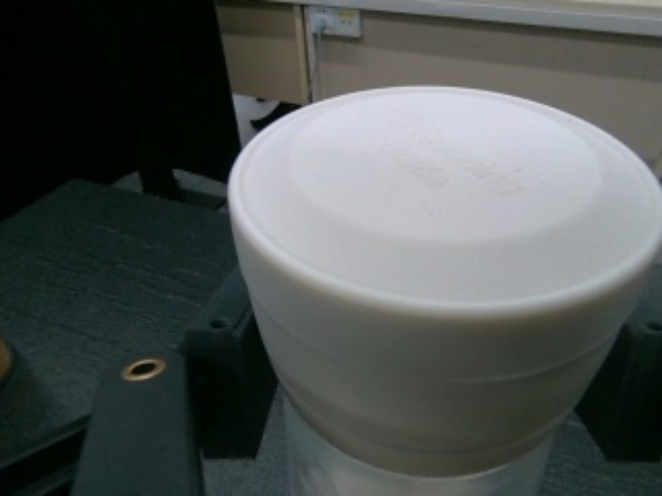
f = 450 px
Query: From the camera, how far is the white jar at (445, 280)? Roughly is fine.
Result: Close to 51 millimetres.
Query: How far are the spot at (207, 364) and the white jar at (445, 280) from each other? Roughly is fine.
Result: It comes to 45 millimetres.
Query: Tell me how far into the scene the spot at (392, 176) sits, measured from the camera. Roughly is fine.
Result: It's about 66 millimetres away.
